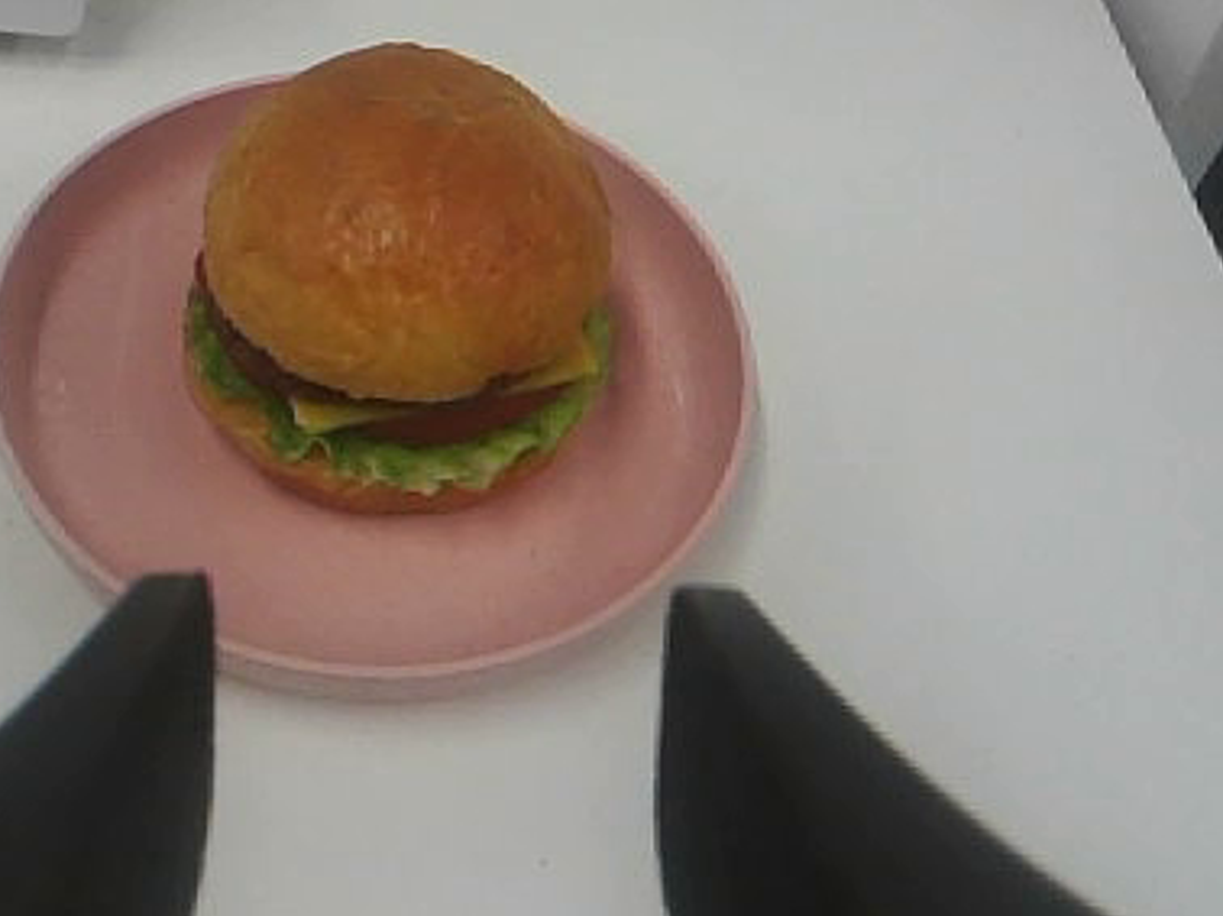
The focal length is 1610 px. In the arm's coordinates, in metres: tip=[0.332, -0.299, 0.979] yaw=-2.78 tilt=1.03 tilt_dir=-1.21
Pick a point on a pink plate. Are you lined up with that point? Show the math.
Pink plate: at (69, 406)
Where the gripper would land if it went straight down: below the picture
Offset right in the picture ~ -0.096 m
Offset up in the picture ~ 0.188 m
Picture right, in the arm's axes = (cos(yaw), sin(yaw)) = (cos(-2.78), sin(-2.78)) = (-0.935, -0.354)
Picture up, in the arm's axes = (-sin(yaw), cos(yaw)) = (0.354, -0.935)
Move = offset right * picture right + offset up * picture up = -0.096 * (-0.935, -0.354) + 0.188 * (0.354, -0.935) = (0.156, -0.142) m
New position = tip + move = (0.332, -0.299) + (0.156, -0.142) = (0.488, -0.441) m
Length of the move = sqrt(0.156**2 + (-0.142)**2) = 0.211 m
Lined up (within 0.02 m)? 0.211 >= 0.02, so no
